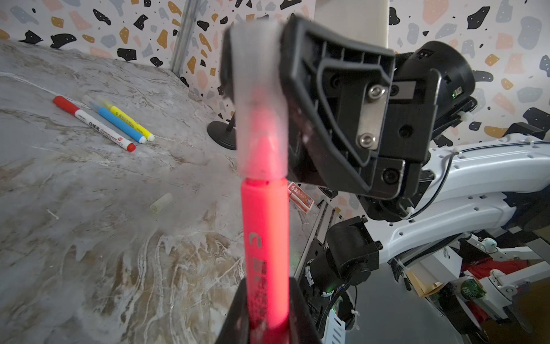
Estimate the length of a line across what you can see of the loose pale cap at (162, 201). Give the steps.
True size ≈ 4.1 cm
Opposite edges: (152, 211), (171, 194)
Size in pixels = √((171 - 152)² + (211 - 194)²) = 25 px
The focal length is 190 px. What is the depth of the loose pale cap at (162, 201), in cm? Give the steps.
Depth = focal length · true size / size in pixels = 190 · 4.1 / 25 = 31.2 cm
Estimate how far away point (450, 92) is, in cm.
15.6
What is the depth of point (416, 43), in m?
0.48
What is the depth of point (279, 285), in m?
0.06
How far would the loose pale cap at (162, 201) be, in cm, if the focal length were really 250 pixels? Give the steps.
Depth = focal length · true size / size in pixels = 250 · 4.1 / 25 = 41.0 cm
